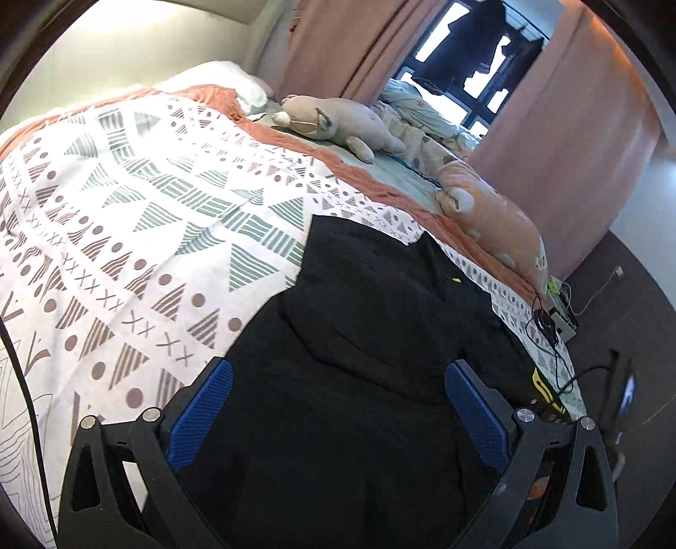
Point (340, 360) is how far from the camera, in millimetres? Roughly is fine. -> About 262 mm
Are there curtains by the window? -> Yes, pinkish ones
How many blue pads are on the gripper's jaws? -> There are two blue pads, one on each jaw.
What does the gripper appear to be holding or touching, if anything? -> Nothing clearly; its jaws are open over black fabric
